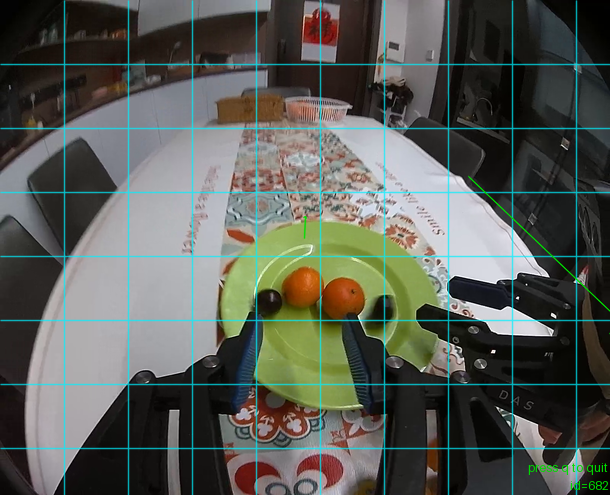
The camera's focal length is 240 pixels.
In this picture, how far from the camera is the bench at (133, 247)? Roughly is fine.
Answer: About 28 cm
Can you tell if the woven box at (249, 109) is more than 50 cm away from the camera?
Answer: Yes
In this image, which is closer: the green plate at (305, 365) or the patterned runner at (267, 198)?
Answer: The green plate
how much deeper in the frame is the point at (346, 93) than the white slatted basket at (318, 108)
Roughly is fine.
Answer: About 111 cm
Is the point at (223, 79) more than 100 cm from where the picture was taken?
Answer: Yes
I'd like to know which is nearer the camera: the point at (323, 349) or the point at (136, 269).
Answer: The point at (323, 349)
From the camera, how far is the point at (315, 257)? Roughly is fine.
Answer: About 27 cm
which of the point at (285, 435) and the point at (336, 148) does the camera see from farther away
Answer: The point at (336, 148)
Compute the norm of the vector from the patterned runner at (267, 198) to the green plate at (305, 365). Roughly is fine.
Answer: About 27 cm
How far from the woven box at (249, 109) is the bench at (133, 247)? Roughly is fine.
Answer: About 70 cm
